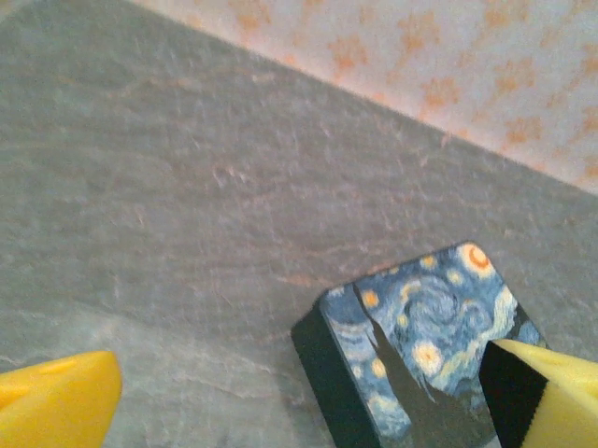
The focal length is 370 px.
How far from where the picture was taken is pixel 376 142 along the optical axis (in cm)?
47.8

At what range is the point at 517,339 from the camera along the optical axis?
0.28 meters

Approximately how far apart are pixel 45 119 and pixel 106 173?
0.276 ft

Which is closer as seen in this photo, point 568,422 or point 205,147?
point 568,422

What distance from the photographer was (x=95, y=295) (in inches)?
10.99

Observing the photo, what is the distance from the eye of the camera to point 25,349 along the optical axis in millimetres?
248

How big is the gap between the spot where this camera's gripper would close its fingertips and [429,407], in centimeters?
18.4

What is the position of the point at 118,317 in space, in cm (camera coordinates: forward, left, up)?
(27.6, 13.3, -7.0)

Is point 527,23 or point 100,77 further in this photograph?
point 527,23

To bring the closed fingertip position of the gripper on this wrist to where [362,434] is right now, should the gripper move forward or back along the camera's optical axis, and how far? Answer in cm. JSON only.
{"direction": "forward", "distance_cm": 13.9}

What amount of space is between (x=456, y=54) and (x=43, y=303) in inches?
20.73

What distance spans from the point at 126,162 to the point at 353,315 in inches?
10.01

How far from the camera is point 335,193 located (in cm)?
40.9

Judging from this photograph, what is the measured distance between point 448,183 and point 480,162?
0.293ft

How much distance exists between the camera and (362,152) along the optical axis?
1.506 feet

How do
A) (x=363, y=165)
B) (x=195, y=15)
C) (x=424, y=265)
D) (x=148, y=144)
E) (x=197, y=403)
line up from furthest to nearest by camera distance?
(x=195, y=15) → (x=363, y=165) → (x=148, y=144) → (x=424, y=265) → (x=197, y=403)

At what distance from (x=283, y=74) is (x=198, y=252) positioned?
295 millimetres

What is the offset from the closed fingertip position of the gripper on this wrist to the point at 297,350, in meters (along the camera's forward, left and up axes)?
(0.209, -0.001, -0.069)

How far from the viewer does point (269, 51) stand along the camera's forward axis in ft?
1.67

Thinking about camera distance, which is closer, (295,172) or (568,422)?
(568,422)

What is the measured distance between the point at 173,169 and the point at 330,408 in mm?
256

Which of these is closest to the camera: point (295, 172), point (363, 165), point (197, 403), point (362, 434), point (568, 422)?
point (568, 422)

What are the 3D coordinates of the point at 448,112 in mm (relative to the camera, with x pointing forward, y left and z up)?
(539, -227, 166)

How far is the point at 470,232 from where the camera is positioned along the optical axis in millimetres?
442

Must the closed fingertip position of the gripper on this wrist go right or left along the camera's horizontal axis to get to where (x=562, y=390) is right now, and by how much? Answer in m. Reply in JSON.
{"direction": "right", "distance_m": 0.047}

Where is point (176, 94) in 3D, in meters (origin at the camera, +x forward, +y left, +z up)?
(0.415, 0.134, 0.148)

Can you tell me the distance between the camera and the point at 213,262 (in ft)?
1.06
